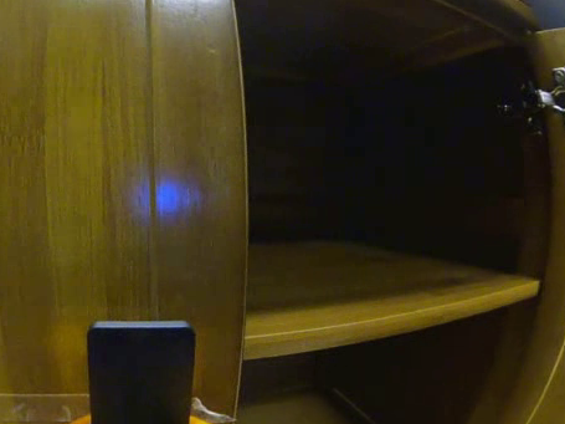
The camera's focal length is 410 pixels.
- Say whether point (42, 274) is located less than 2 inches from the camera that shot this.
- nope
- Say the depth of point (29, 60). Reply in plain English.
- 4.3 inches.
- Range to point (431, 67)? Reply in plain English.
- Maybe 13.8 inches.
- I need the actual distance from point (215, 382) to point (29, 60), not the on-screen one. Reply in plain English.
- That's roughly 5.9 inches.
- Identify the one closer to the camera: point (36, 396) or point (278, 261). Reply in plain English.
- That's point (36, 396).
- How far off is point (36, 396) from point (42, 274)? Reply in plain English.
- 2.2 inches or so.
- Depth estimate for point (215, 382), please. Reply in plain English.
- Its depth is about 5.3 inches.
